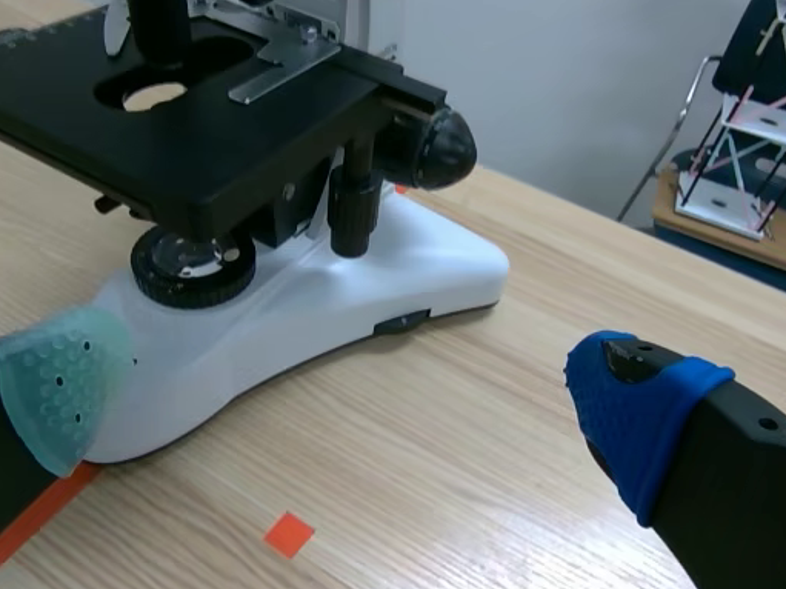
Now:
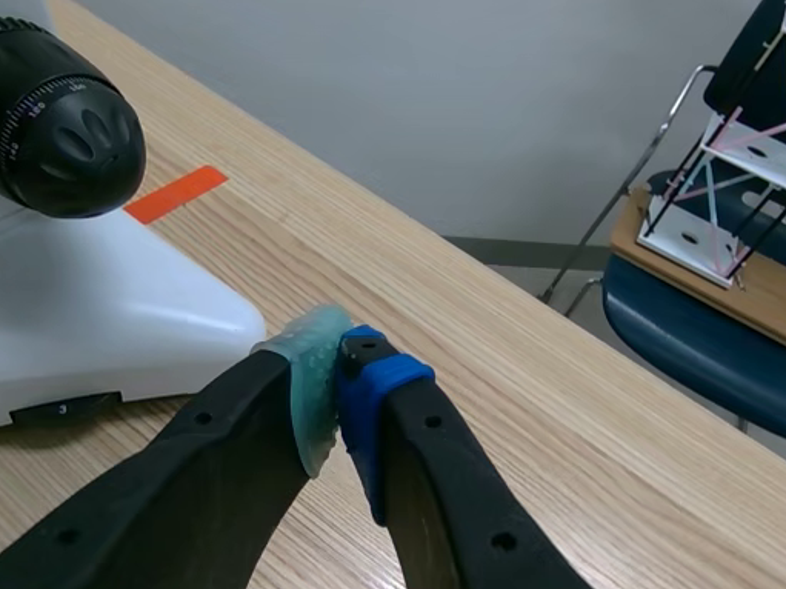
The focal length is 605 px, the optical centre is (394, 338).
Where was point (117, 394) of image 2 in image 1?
[428, 311]
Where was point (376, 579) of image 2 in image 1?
hidden
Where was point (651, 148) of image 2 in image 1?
[674, 132]
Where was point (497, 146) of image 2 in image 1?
[533, 149]
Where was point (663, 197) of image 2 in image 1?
[690, 172]
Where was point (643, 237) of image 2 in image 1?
[680, 207]
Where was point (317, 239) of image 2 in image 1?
[493, 213]
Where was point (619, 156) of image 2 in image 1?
[640, 144]
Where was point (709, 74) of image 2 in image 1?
[715, 63]
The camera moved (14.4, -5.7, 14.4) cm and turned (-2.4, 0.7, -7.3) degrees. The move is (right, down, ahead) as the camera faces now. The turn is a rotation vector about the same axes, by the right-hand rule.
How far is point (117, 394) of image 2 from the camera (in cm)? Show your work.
Same point in image 1: (428, 311)
Lens distortion: small
Without the rotation = (428, 311) rotated by (2.4, -0.7, 7.3) degrees = (425, 290)
Shift in x = 425 − 117 = 308 px
Pixels from centre = 425 − 394 = 31 px
Depth = (focal length × move right − pixels from centre × move ahead) / shift = (605 × 14.4 − 31 × 14.4) / 308 = (8712 − 446.4) / 308 = 8265.6 / 308 = 26.8 cm
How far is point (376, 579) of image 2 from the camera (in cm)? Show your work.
Same point in image 1: hidden, so can't triangulate
Estimated depth ≈ 25.9 cm
